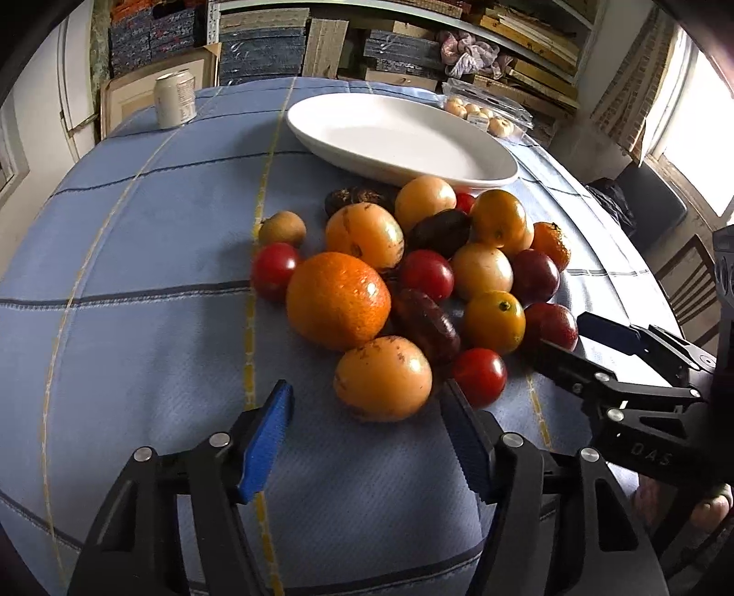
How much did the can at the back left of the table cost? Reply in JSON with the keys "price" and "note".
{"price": null, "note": "The photo doesn't show what the can cost."}
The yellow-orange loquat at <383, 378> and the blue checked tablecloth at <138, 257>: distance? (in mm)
189mm
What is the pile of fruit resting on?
A table covered with a blue cloth
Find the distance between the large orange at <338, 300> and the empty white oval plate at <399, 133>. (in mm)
299mm
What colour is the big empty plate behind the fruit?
White
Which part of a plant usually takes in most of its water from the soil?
The roots
